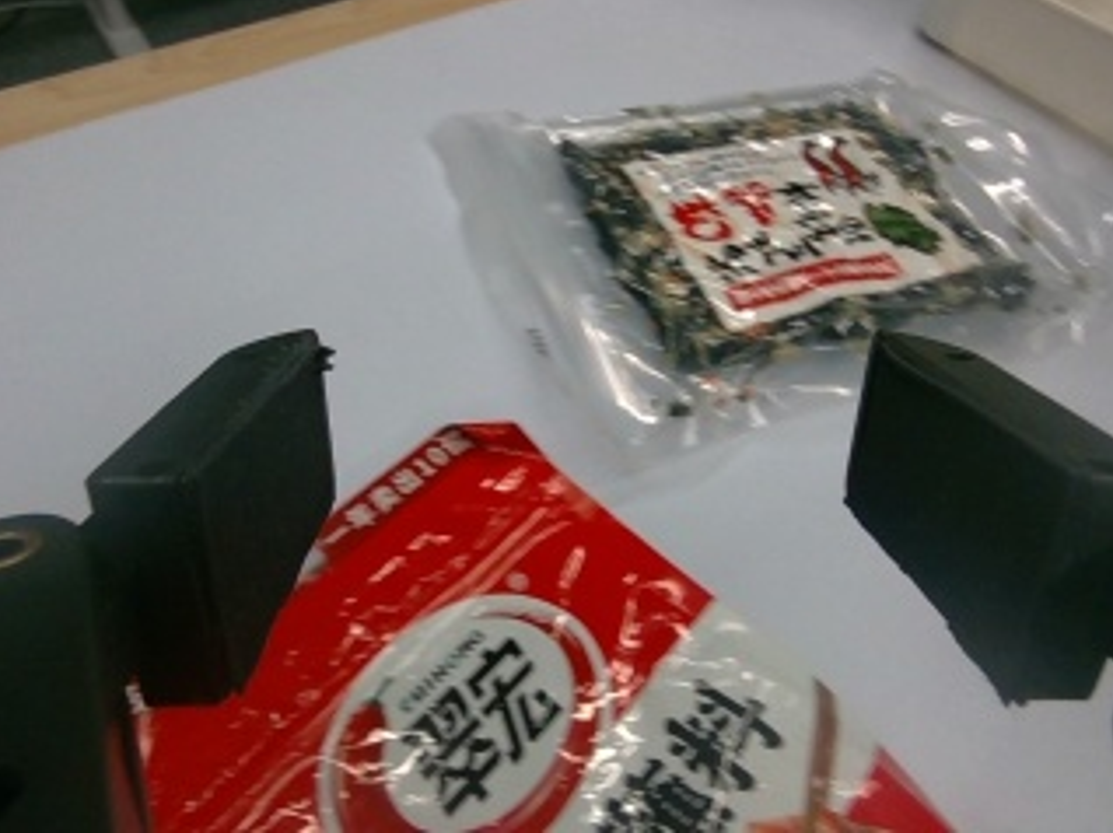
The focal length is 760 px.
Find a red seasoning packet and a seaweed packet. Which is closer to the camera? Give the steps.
Red seasoning packet: pixel (512, 684), depth ≈ 21.2 cm
Seaweed packet: pixel (708, 239), depth ≈ 30.6 cm
Depths: 21.2 < 30.6
Closer to the camera: red seasoning packet
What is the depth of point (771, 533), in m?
0.25
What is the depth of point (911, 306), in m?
0.29
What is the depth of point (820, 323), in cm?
28.3
